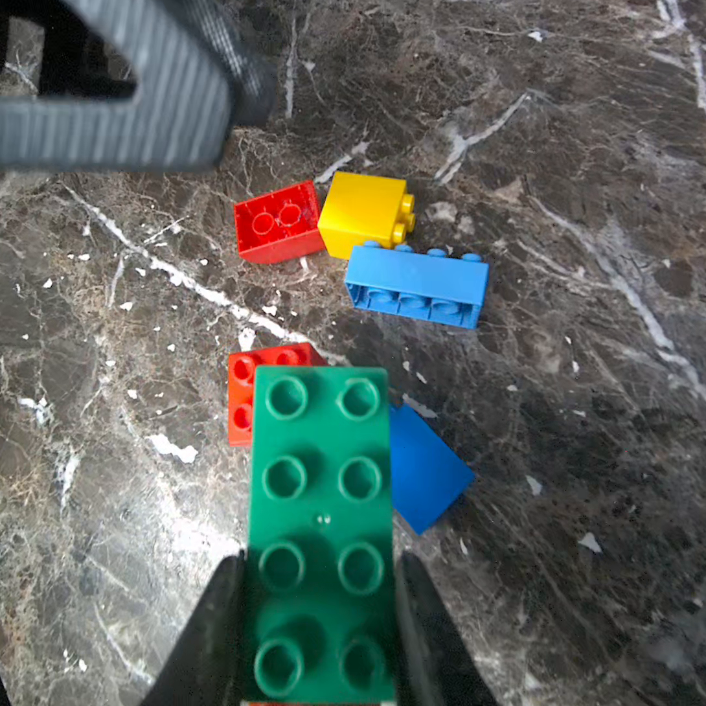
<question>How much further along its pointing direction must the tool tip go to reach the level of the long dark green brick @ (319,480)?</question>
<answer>0.7 centimeters.</answer>
